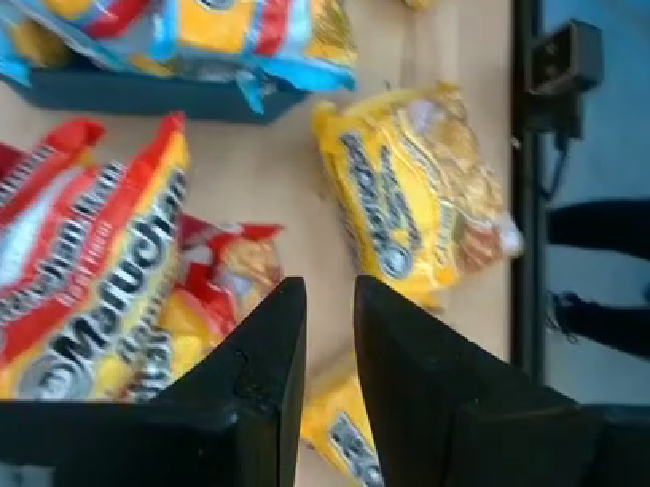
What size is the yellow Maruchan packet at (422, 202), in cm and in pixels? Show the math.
Real size ≈ 12.8 cm
Edge pixels: (386, 95), (450, 285)
Size in the image = √((450 − 386)² + (285 − 95)²) = 200 px
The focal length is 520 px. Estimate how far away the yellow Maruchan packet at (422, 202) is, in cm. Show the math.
Distance from the camera = focal length × real size / size in the image = 520 × 12.8 / 200 = 33.3 cm
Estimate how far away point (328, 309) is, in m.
0.330
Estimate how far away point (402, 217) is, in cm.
32.1
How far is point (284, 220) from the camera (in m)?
0.337
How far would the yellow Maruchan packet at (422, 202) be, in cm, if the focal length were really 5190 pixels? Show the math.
Distance from the camera = focal length × real size / size in the image = 5190 × 12.8 / 200 = 332.2 cm
